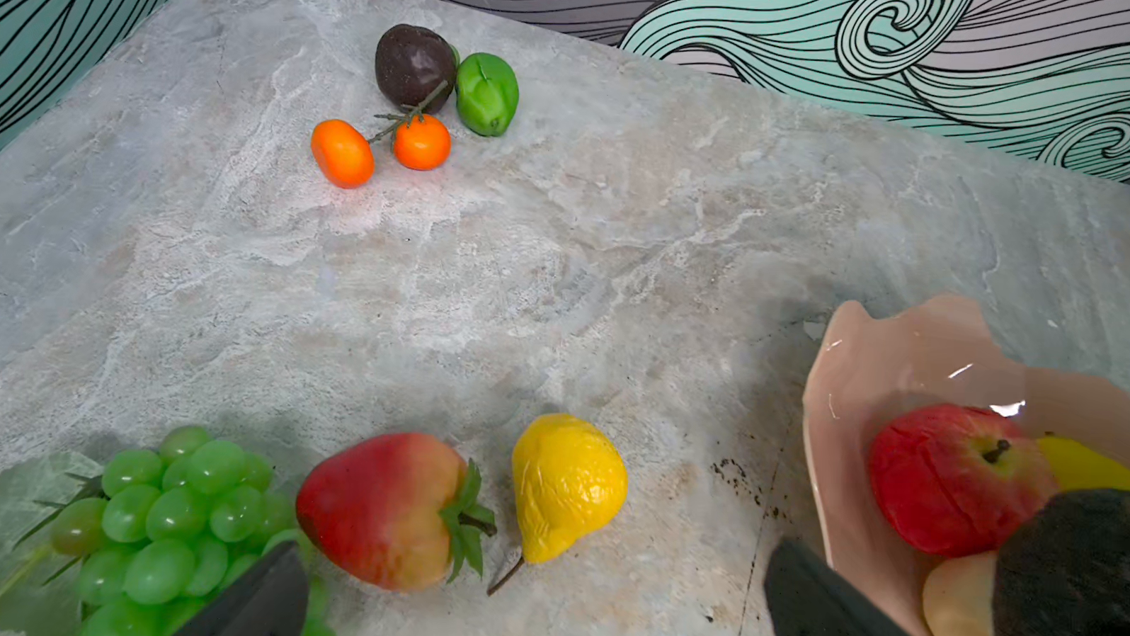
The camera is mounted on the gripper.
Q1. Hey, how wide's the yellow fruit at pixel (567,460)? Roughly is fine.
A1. 2 inches

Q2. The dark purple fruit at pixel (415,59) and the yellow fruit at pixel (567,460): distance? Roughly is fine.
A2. 11 inches

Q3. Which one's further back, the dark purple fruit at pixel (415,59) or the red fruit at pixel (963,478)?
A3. the dark purple fruit

